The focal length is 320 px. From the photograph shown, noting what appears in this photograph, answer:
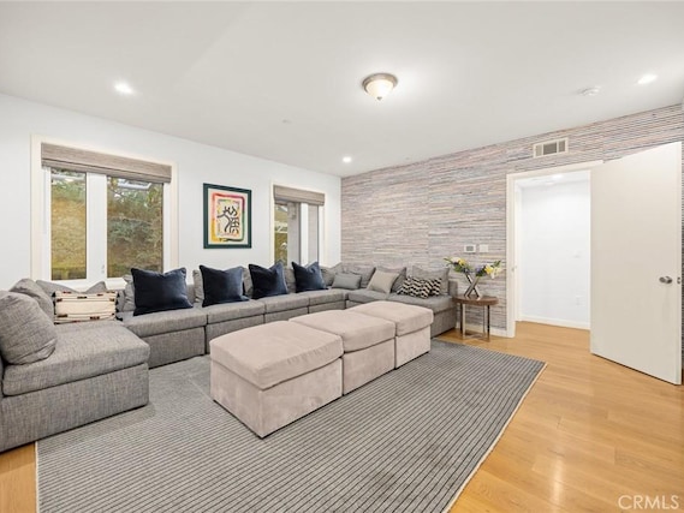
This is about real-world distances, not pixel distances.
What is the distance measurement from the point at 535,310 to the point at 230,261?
4.81 m

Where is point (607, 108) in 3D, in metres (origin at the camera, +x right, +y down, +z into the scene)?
(2.63, -1.46, 3.24)

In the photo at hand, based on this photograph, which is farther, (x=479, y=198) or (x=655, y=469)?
(x=479, y=198)

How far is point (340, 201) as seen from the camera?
6361 mm

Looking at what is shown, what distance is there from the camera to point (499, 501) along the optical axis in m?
1.48

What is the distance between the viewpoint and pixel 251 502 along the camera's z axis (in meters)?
1.42

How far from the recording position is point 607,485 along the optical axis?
1.59m

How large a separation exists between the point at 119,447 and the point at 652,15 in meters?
4.00

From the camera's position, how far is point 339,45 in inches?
85.8

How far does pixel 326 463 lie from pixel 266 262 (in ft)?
11.9

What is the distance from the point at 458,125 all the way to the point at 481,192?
1145 mm

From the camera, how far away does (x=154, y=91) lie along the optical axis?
282 cm

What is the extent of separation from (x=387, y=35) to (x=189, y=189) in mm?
3094

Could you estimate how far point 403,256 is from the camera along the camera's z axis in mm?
5371

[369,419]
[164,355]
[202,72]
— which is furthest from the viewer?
[164,355]

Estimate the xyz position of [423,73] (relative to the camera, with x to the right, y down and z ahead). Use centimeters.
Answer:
(64, -144, 254)

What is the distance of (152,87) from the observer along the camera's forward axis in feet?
8.98

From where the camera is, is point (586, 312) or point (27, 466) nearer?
point (27, 466)

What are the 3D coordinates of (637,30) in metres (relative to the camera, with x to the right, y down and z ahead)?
(1.88, -1.44, 2.08)

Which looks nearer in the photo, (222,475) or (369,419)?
(222,475)

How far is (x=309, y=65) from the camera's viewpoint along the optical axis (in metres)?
2.42

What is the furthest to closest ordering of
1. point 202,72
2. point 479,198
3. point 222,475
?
point 479,198 > point 202,72 > point 222,475

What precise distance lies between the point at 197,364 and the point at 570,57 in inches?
157
